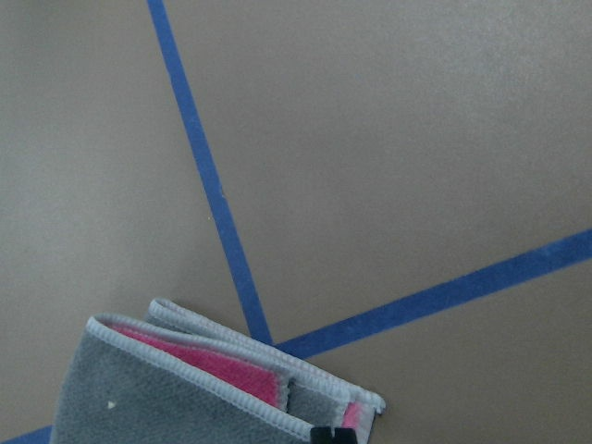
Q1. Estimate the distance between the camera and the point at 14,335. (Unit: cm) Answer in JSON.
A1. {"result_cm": 26.3}

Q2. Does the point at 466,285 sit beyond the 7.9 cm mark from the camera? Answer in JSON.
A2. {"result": true}

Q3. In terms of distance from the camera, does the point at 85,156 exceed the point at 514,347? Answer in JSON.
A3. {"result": true}

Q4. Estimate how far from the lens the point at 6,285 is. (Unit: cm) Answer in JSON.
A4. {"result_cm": 27.2}

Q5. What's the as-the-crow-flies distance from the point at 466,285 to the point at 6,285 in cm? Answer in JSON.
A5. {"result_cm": 27.3}

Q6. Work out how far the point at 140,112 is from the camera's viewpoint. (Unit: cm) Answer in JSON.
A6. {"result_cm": 24.9}

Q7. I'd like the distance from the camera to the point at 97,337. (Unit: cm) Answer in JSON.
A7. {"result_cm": 19.9}

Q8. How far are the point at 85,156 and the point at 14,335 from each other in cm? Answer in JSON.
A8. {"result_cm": 11.9}

